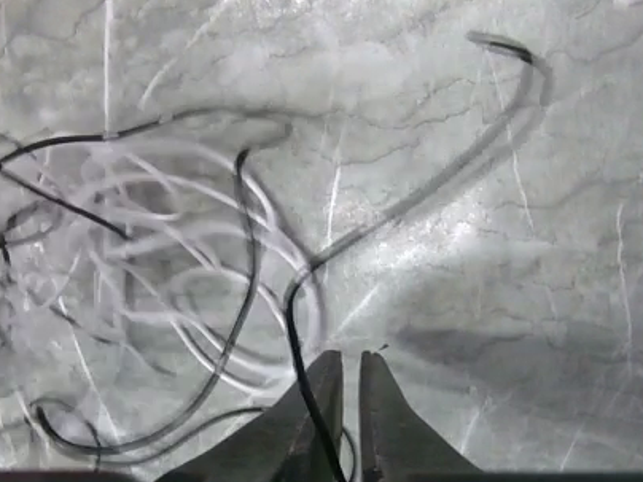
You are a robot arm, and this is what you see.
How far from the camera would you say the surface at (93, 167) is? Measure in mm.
197
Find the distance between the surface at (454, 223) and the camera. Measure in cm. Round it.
14
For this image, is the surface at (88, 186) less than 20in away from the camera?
Yes.
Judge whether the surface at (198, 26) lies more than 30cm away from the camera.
No.
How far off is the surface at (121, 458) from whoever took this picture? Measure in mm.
238
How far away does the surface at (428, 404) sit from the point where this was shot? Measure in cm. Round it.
16
